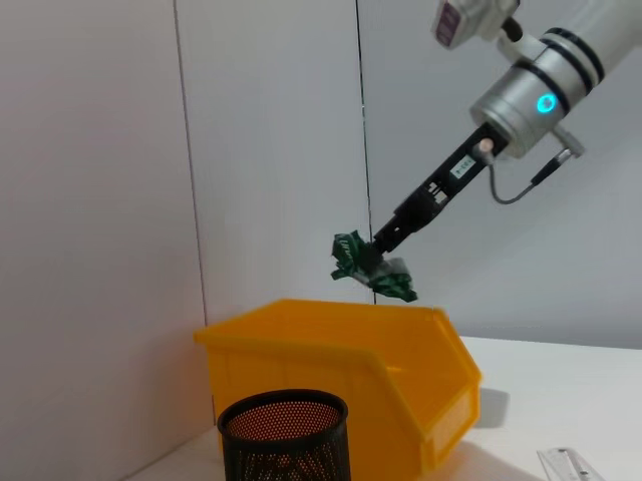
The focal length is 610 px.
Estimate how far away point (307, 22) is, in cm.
79.8
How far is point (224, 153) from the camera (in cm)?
65.0
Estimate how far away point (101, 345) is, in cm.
51.1
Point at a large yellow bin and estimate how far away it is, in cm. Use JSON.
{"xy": [402, 370], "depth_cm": 57.9}
